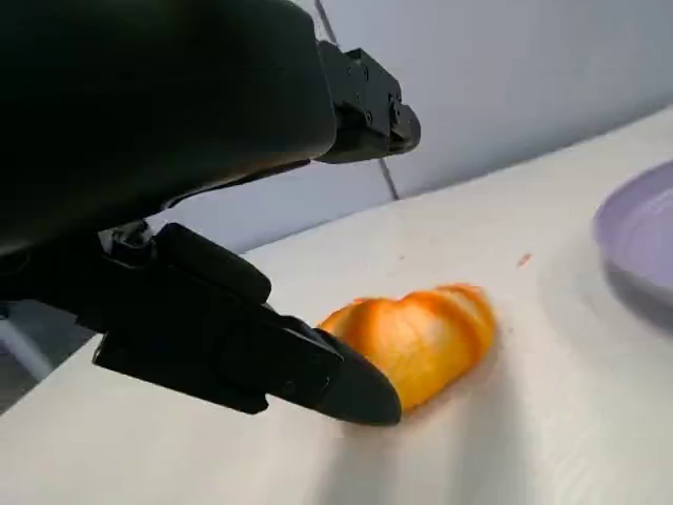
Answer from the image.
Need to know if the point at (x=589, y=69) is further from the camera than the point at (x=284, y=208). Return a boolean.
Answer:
False
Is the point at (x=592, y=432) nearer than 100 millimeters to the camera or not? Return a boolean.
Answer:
False
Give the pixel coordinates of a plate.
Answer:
(x=641, y=225)
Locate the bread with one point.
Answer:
(x=419, y=338)
